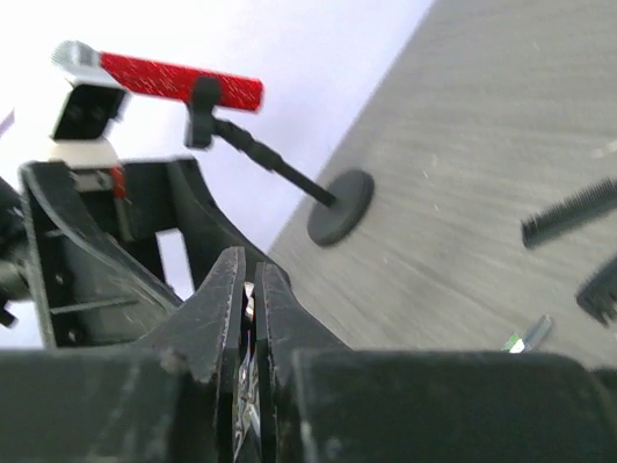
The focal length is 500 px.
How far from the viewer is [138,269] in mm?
234

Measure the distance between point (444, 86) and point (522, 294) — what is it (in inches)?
12.52

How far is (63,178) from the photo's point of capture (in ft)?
0.813

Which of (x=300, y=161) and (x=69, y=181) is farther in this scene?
(x=300, y=161)

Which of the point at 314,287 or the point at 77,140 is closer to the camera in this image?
the point at 77,140

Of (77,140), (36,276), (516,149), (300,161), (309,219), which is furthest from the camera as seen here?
(300,161)

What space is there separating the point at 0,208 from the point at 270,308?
280 mm

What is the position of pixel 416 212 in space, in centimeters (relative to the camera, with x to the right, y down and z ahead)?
(10.9, -1.9, 52.1)

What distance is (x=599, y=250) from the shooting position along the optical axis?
1.128 feet

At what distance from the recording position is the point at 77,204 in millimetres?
246

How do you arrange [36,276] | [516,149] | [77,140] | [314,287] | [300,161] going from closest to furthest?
[36,276]
[77,140]
[516,149]
[314,287]
[300,161]

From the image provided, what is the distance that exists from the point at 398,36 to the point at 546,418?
0.859 meters

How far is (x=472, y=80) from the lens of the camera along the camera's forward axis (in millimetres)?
564

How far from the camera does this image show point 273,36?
0.749 meters

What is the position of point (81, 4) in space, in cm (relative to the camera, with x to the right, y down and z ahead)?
(-31.0, -31.1, 64.7)

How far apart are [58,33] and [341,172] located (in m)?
0.431

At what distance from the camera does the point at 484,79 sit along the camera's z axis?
54.7 centimetres

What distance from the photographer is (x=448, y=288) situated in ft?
1.416

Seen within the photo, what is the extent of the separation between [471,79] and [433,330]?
29.9cm

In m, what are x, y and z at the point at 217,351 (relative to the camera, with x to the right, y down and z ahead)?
(-0.015, 0.019, 0.080)

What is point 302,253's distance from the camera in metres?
0.678

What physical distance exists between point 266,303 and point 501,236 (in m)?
0.350
